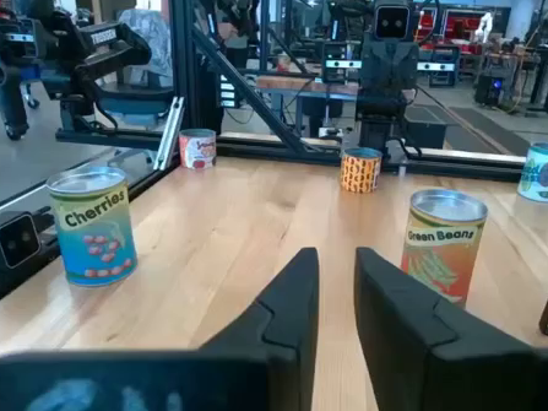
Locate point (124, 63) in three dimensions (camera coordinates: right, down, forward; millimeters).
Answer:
(-313, -300, 852)

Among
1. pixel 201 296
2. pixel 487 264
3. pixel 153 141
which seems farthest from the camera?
pixel 153 141

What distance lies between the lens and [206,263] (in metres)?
0.434

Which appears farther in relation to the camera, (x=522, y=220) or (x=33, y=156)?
(x=33, y=156)

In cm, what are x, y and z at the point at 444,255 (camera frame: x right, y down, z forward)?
(14.6, 4.3, 32.7)

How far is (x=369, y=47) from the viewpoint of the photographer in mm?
515

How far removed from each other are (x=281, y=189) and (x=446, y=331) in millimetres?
576

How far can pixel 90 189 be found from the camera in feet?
1.184

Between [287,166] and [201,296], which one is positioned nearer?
[201,296]

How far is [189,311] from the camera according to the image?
36.2 cm

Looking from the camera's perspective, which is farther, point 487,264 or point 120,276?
point 487,264

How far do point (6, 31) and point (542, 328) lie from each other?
2.432 feet

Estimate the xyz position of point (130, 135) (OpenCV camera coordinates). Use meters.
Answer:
(-0.293, -0.144, 0.837)

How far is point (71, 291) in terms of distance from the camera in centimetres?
38.8

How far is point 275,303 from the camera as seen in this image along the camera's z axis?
0.230 feet

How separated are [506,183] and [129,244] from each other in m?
0.641

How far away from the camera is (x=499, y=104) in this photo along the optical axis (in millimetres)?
3756

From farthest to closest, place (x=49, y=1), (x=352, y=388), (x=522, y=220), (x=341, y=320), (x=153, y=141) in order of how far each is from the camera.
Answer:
(x=153, y=141) > (x=49, y=1) > (x=522, y=220) > (x=341, y=320) > (x=352, y=388)

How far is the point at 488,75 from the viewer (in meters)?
3.698

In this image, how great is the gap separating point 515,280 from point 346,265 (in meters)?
0.184

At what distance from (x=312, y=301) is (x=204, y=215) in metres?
0.480

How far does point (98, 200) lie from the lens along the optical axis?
1.208 feet

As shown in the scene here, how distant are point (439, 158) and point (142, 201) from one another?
551mm
